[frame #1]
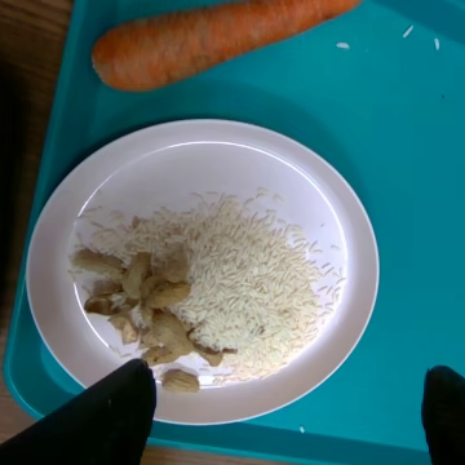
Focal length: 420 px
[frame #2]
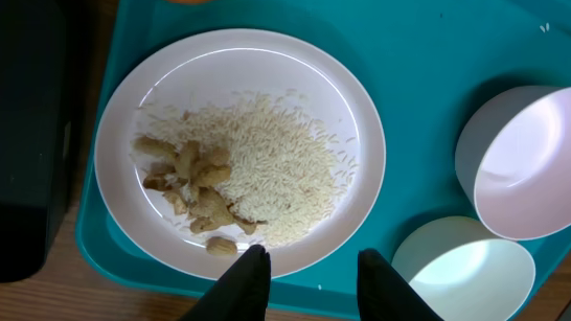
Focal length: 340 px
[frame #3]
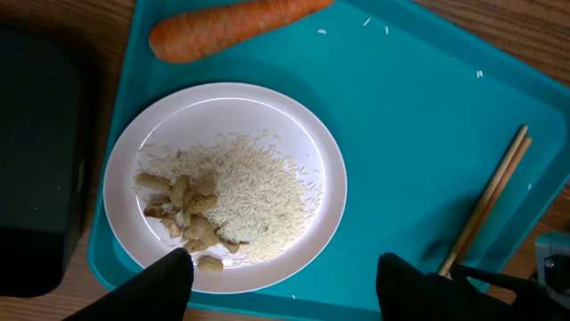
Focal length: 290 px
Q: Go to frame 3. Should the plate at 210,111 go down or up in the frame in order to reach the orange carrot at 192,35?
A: up
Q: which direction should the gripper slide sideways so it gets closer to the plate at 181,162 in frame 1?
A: left
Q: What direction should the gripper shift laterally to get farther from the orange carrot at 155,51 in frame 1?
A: right
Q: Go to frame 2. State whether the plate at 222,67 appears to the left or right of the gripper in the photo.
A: left
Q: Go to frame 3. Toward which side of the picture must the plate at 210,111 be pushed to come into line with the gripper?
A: right
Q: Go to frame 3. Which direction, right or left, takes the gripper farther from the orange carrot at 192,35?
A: right
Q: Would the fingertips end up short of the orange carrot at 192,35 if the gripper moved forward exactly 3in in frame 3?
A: yep
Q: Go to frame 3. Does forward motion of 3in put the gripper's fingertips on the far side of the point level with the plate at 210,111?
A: nope
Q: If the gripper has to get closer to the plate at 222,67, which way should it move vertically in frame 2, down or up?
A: up
